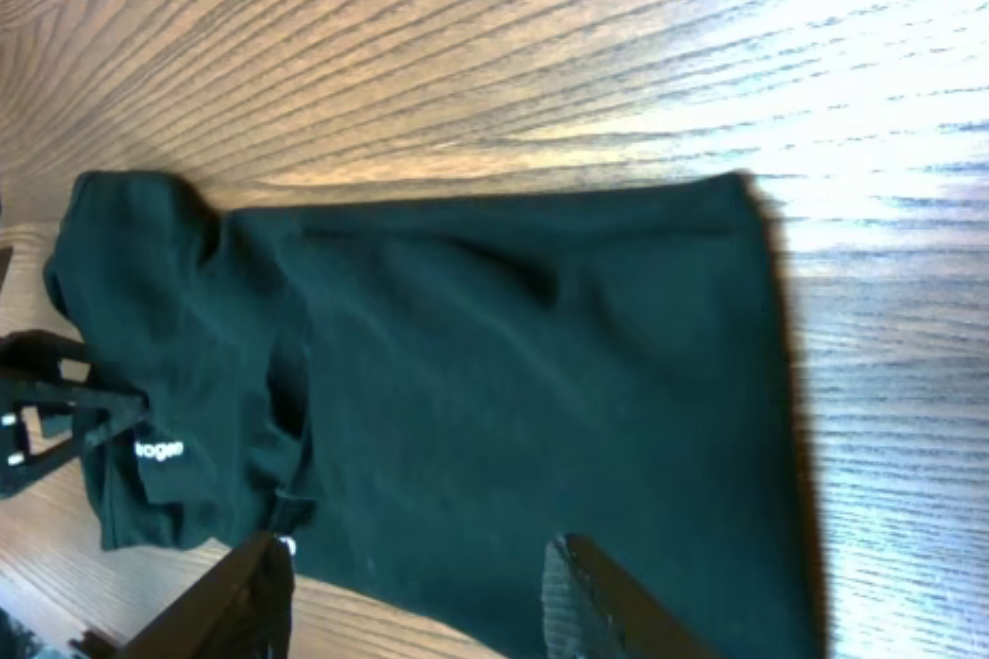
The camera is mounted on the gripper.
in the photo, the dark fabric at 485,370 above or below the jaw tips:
Above.
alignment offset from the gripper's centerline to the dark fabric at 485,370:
1.0 in right; 2.1 in down.
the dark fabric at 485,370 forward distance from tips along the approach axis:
6.1 in.
